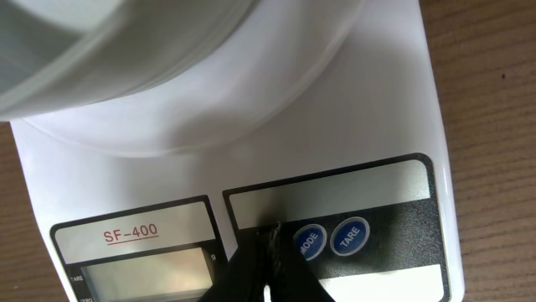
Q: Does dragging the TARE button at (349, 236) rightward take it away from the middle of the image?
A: yes
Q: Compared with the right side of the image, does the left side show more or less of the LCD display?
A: more
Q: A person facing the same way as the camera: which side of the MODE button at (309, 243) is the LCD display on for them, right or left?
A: left
